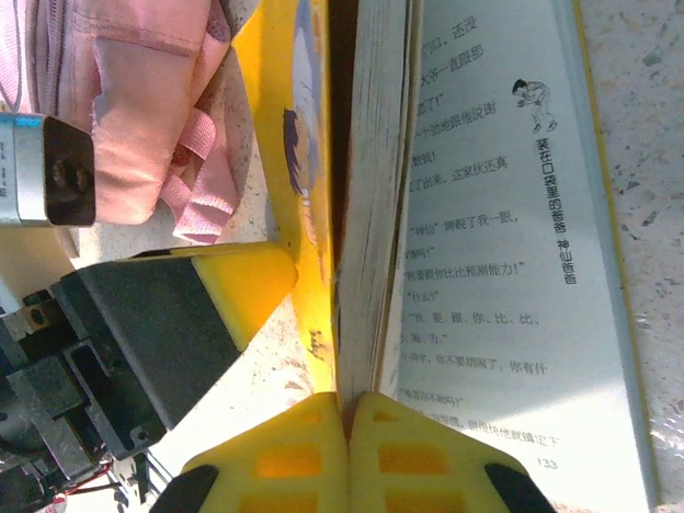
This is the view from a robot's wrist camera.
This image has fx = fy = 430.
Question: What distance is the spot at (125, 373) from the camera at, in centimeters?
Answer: ~13.5 centimeters.

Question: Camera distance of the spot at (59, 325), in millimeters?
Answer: ~152 millimeters.

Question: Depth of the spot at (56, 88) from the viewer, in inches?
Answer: ~8.2 inches.

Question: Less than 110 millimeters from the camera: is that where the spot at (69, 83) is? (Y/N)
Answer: N.

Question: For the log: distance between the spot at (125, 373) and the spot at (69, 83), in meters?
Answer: ~0.148 meters.

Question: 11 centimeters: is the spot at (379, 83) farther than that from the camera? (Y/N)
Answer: N.

